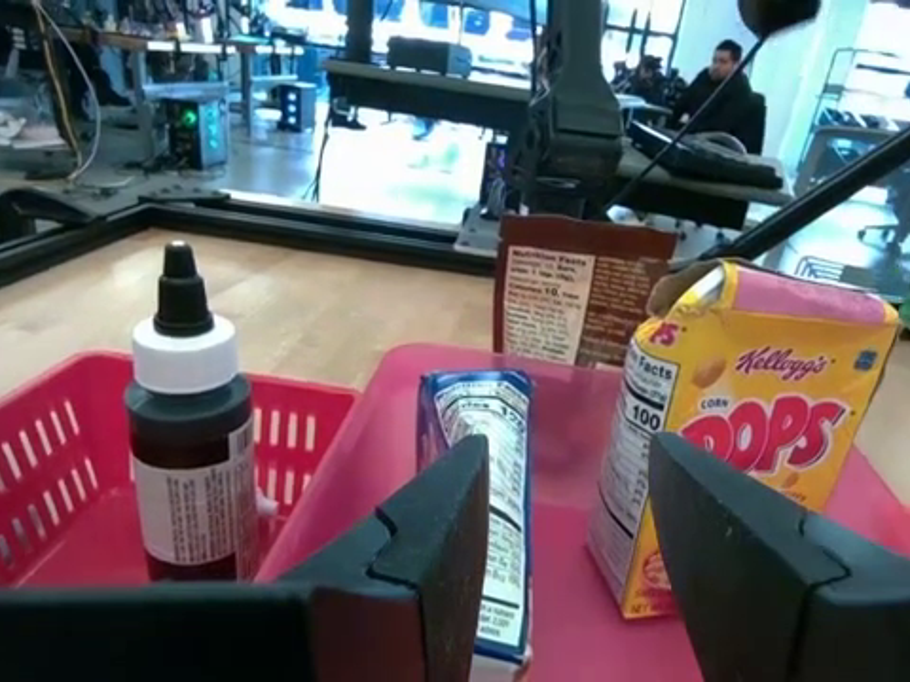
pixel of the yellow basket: yellow basket not found
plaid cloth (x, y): no plaid cloth visible
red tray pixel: (x=12, y=476)
